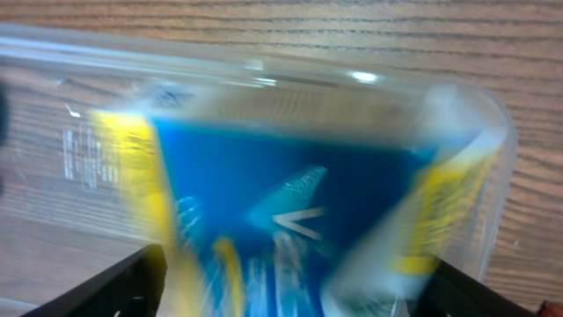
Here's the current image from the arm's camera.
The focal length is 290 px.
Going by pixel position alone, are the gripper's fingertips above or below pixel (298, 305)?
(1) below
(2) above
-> 2
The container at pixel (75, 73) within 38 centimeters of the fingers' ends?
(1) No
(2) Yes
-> 2
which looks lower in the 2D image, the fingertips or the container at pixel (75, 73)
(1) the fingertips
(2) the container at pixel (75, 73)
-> 1
